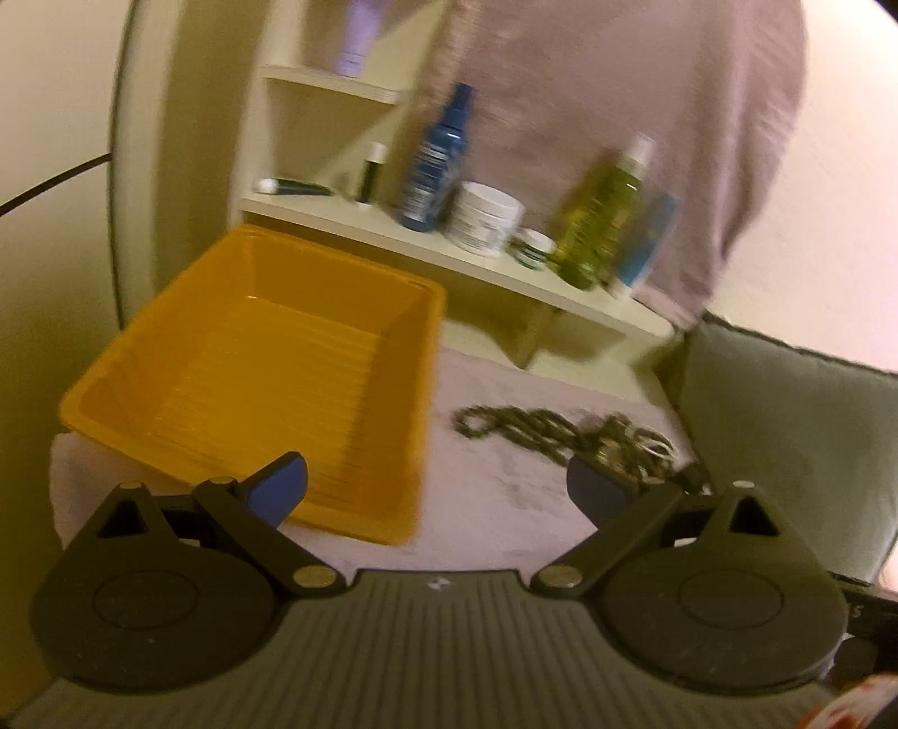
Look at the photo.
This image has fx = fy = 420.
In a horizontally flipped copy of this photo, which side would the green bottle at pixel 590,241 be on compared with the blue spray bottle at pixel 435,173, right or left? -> Left
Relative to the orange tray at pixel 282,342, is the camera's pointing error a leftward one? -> No
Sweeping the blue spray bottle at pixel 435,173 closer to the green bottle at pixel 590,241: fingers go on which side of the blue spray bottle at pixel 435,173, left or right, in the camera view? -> Left
